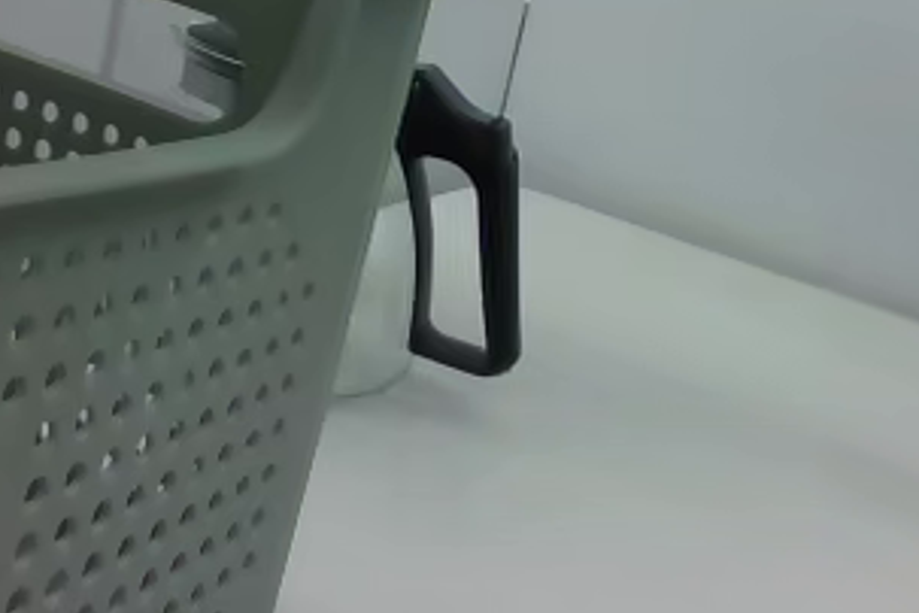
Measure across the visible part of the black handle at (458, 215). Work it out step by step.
Physical size ≈ 10.2 cm
Edge pixels: (456, 88), (462, 371)
Size in pixels = √((462 - 456)² + (371 - 88)²) = 283 px
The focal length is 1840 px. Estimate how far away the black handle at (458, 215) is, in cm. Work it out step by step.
Depth = focal length · physical size / size in pixels = 1840 · 10.2 / 283 = 66.3 cm
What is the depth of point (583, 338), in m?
0.793
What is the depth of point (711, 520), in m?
0.627
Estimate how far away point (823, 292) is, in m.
0.958
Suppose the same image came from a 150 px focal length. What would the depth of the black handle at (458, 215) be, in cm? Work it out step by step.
Depth = focal length · physical size / size in pixels = 150 · 10.2 / 283 = 5.4 cm
